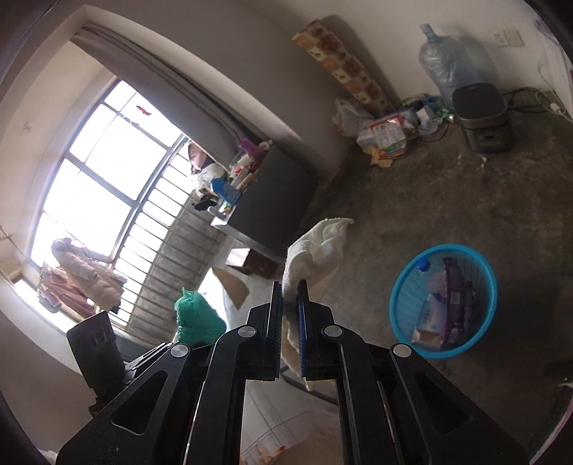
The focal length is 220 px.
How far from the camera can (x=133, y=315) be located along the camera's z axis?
2.077 meters

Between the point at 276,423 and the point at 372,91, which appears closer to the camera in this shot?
the point at 276,423

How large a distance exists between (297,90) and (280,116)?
227mm

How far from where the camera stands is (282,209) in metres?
1.283

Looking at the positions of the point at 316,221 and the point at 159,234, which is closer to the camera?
the point at 316,221

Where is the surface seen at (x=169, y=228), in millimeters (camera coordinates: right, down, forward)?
(-1396, -80, 2200)

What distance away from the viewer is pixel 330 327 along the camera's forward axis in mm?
80

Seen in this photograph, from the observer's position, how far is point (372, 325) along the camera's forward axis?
0.676 metres

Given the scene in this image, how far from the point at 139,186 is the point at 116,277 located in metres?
1.055

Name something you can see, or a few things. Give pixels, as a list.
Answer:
- white crumpled cloth (315,247)

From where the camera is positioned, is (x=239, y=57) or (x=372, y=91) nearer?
(x=239, y=57)

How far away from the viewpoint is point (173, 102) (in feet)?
3.576

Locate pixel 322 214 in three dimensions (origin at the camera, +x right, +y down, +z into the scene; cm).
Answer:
(16.2, -11.9, 123.5)

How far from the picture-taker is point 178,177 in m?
2.152

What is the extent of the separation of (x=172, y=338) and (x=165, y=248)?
1218 mm

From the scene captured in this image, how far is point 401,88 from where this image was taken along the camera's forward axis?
1049 millimetres

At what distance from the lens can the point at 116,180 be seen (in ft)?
6.188

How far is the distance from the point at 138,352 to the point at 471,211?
2572mm
